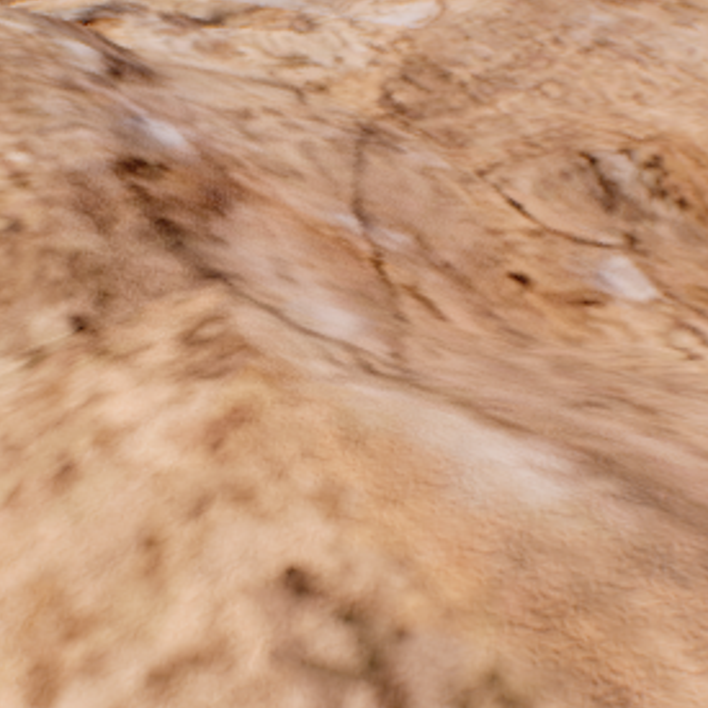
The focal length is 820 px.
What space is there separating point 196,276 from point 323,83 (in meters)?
5.09

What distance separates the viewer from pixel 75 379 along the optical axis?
132 inches

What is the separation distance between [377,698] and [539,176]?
595 cm

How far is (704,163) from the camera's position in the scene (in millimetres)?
7771

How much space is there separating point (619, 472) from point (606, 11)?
29.7 ft

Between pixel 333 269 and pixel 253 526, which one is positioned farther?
pixel 333 269

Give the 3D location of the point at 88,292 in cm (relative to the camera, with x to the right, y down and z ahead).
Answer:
(-135, -31, 404)

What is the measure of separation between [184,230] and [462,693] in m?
3.03

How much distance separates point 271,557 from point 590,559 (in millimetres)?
901

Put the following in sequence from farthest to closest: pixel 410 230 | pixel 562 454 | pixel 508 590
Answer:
pixel 410 230, pixel 562 454, pixel 508 590

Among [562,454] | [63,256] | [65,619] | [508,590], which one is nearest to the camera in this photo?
[508,590]

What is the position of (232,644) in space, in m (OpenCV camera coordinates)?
(-0.34, 0.80, 2.26)

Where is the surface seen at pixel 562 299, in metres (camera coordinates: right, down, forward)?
(1.39, -0.37, 5.77)

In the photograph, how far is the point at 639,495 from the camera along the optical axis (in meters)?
2.60

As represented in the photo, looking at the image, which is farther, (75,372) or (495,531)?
(75,372)

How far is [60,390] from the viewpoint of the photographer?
3.29m

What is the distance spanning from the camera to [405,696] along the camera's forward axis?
2.14 metres

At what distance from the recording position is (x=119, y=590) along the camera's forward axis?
248 centimetres

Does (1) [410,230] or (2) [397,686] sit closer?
(2) [397,686]

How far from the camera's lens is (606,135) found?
315 inches

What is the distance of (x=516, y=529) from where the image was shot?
2.44 m

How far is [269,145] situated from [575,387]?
11.7ft

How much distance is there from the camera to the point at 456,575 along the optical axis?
7.72ft
